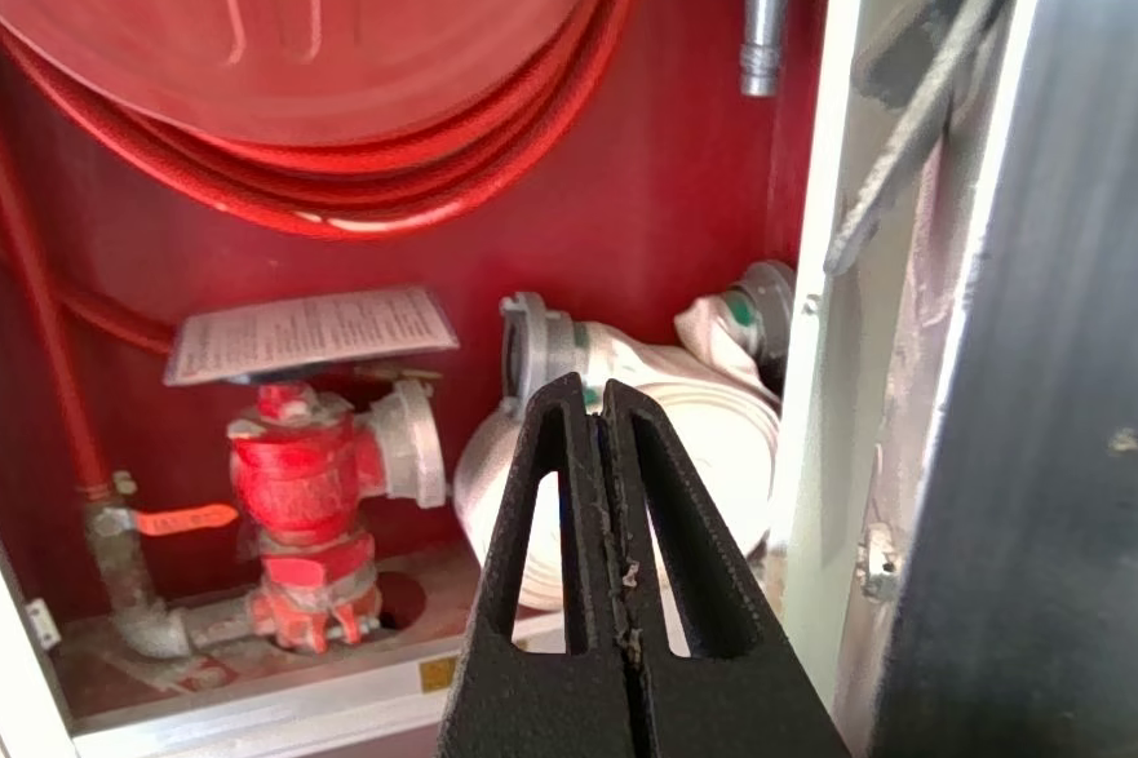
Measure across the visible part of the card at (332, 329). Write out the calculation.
Real size: about 20.0 cm
Edge pixels: (172, 352), (443, 314)
Apparent size = sqrt((443 - 172)^2 + (352 - 314)^2) = 274 px
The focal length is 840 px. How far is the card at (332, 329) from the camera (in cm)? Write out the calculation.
Depth = focal length * real size / apparent size = 840 * 20.0 / 274 = 61.3 cm
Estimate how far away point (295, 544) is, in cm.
68.0
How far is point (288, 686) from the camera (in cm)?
67.9
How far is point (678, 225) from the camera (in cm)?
76.9
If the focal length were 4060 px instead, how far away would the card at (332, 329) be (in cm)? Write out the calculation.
Depth = focal length * real size / apparent size = 4060 * 20.0 / 274 = 296.4 cm
